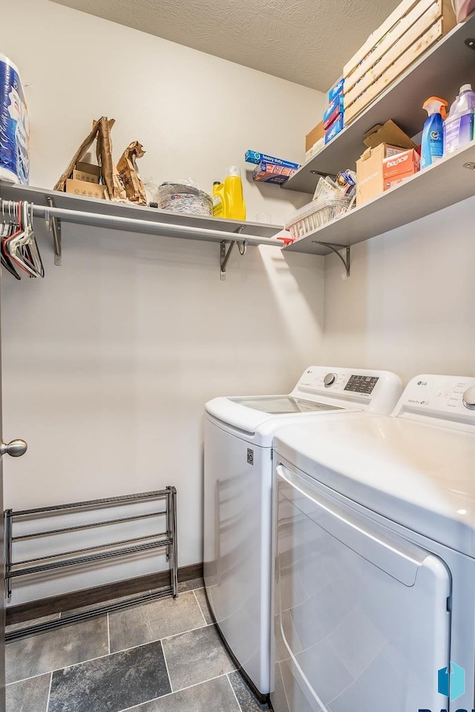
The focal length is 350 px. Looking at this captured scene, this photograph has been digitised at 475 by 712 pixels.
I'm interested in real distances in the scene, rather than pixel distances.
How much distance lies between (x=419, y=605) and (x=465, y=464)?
33 centimetres

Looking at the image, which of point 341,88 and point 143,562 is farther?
point 143,562

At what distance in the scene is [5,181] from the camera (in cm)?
127

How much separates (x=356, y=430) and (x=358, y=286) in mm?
1058

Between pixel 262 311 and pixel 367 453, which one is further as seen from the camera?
pixel 262 311

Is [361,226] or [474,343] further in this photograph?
[361,226]

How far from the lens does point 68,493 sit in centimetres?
167

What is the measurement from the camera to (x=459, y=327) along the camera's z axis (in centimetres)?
136

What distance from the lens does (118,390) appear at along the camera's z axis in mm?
1763

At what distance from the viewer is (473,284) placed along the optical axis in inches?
51.2

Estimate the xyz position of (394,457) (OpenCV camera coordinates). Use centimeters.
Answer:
(38, 24, 84)

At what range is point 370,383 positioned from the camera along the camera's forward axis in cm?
158

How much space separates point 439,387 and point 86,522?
1.69 metres

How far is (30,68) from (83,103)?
236 millimetres

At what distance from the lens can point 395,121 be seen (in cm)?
143

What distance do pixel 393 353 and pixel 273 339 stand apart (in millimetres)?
691

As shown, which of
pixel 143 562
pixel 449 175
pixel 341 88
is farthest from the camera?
pixel 143 562

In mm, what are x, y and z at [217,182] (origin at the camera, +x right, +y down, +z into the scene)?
(-108, -940, 1897)

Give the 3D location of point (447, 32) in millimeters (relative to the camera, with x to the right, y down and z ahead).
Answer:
(630, -971, 1055)

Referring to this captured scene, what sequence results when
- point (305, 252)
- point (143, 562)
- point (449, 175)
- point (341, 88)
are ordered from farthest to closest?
point (305, 252), point (143, 562), point (341, 88), point (449, 175)

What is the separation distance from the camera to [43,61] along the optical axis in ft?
5.28

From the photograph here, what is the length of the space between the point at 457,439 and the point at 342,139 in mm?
1339

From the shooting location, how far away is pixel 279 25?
1.71 m
